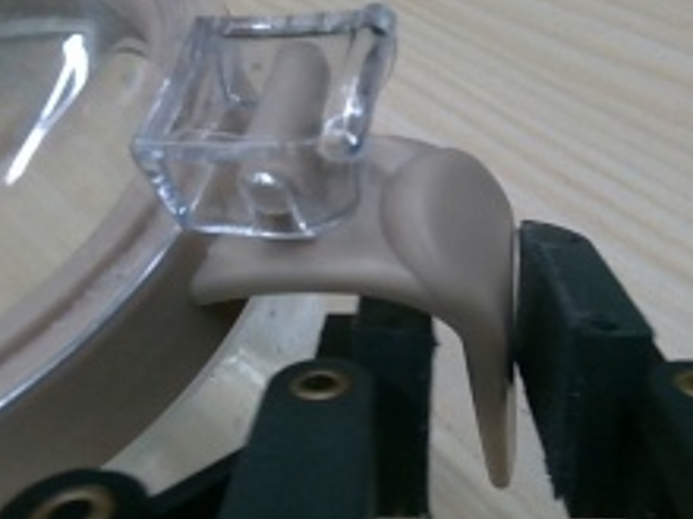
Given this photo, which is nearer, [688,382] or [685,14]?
[688,382]

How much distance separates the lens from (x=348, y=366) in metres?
0.074

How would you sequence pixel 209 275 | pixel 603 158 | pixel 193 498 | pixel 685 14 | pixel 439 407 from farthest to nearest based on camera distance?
pixel 685 14 > pixel 603 158 > pixel 439 407 > pixel 209 275 > pixel 193 498

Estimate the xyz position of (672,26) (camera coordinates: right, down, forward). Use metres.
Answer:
(0.102, -0.073, 0.201)

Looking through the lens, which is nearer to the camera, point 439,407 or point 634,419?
point 634,419

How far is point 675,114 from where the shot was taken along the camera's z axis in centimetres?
18.1

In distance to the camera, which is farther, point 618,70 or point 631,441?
point 618,70

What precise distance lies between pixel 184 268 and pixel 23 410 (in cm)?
2.5

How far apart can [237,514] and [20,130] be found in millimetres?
179

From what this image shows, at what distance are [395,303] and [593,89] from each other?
135 mm

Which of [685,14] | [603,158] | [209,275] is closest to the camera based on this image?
[209,275]

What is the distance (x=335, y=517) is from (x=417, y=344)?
2.7cm

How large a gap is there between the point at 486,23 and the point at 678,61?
60mm

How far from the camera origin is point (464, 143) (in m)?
0.186

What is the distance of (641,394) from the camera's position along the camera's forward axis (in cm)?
7.1

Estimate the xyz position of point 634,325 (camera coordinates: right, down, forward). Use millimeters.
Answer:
(32, 7, 73)

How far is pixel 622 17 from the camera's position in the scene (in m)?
0.207

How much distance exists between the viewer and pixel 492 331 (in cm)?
8.8

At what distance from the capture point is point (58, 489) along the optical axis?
0.063m

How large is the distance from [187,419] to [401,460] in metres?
0.078

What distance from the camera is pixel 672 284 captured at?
6.03 inches

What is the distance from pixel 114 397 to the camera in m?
0.095

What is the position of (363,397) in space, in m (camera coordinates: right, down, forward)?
(0.002, 0.014, 0.069)
